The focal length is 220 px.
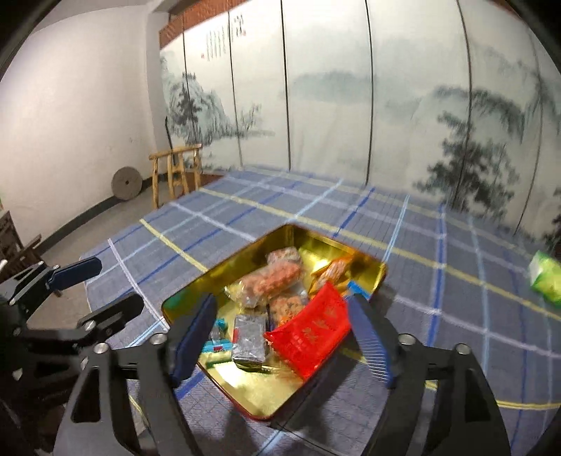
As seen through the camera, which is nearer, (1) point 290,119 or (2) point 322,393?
(2) point 322,393

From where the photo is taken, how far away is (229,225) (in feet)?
1.468

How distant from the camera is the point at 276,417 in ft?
0.504

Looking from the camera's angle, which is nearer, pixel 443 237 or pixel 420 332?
pixel 420 332

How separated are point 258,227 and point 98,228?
8.368 ft

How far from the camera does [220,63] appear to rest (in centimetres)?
115.9

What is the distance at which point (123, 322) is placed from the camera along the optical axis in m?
0.102

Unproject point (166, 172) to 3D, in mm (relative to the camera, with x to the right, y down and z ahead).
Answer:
(-1737, -991, 2835)

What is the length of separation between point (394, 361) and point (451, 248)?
41.5cm

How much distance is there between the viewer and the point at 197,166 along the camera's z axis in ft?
4.163

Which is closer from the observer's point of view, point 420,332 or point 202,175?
point 420,332

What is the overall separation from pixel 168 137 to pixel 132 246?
2988 mm

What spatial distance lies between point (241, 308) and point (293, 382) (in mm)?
114

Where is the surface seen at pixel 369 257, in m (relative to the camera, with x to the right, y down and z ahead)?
(0.116, 0.027, 0.269)

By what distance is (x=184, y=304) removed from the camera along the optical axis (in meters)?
0.242

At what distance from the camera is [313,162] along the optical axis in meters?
1.213

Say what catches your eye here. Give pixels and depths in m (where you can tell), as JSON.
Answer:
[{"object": "red packet", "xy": [312, 333], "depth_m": 0.187}, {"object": "green packet", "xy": [547, 277]}]

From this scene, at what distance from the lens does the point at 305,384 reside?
0.149 meters
